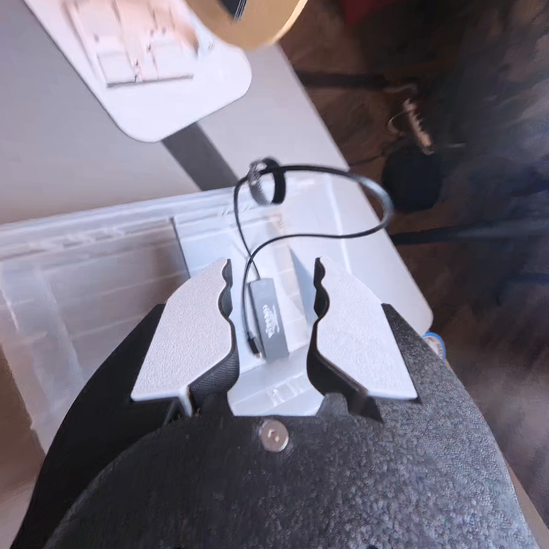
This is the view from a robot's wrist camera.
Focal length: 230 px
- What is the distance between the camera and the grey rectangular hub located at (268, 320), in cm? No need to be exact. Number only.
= 30
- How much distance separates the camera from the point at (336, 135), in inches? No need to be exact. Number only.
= 46
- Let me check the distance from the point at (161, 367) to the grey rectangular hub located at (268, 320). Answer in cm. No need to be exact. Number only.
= 23
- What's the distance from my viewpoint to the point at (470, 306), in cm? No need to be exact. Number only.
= 156
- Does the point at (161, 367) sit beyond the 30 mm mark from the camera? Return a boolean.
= True
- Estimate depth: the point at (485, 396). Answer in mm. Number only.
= 1642
